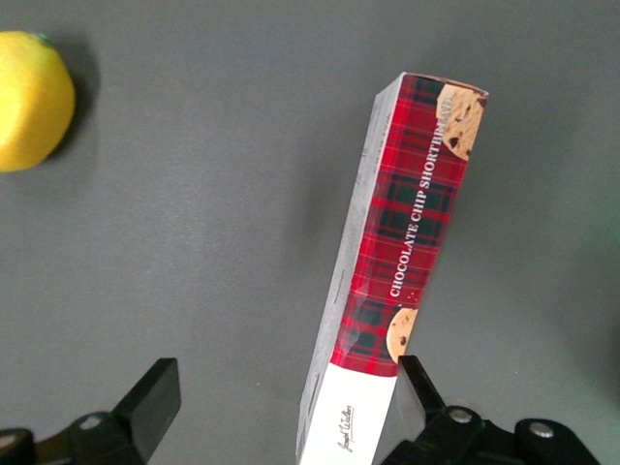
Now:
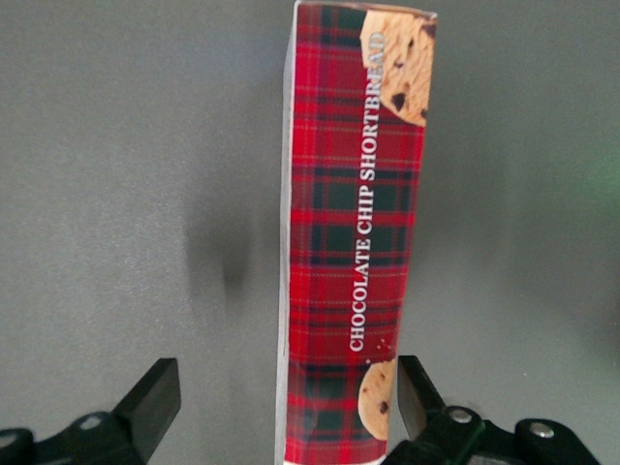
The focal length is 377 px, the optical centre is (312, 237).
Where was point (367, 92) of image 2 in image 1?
[435, 133]
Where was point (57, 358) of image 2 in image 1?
[170, 274]
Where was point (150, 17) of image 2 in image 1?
[290, 49]
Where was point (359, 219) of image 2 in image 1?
[413, 211]
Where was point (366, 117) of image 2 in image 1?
[431, 148]
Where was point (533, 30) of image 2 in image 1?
[572, 100]
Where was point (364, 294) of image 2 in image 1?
[407, 259]
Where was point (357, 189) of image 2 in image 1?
[416, 192]
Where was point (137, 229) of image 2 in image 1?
[246, 193]
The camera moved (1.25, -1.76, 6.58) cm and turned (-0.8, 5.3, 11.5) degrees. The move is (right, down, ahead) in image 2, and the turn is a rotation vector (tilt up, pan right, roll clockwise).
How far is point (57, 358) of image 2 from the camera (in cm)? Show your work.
Match in image 1: (170, 274)
Lens distortion: small
Without the rotation = (170, 274) rotated by (0.8, -5.3, -11.5) degrees = (139, 302)
Shift in x = 139 - 57 = 82 px
Pixels from centre = 139 - 312 = -173 px
Depth = (focal length * move right - pixels from centre * move ahead) / shift = (377 * 1.25 - (-173) * 6.58) / 82 = (471.25 - (-1138.34)) / 82 = 1609.59 / 82 = 19.6 cm
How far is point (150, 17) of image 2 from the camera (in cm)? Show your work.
Match in image 1: (290, 49)
Lens distortion: small
Without the rotation = (290, 49) rotated by (0.8, -5.3, -11.5) degrees = (216, 52)
Shift in x = 216 - 150 = 66 px
Pixels from centre = 216 - 312 = -96 px
Depth = (focal length * move right - pixels from centre * move ahead) / shift = (377 * 1.25 - (-96) * 6.58) / 66 = (471.25 - (-631.68)) / 66 = 1102.93 / 66 = 16.7 cm
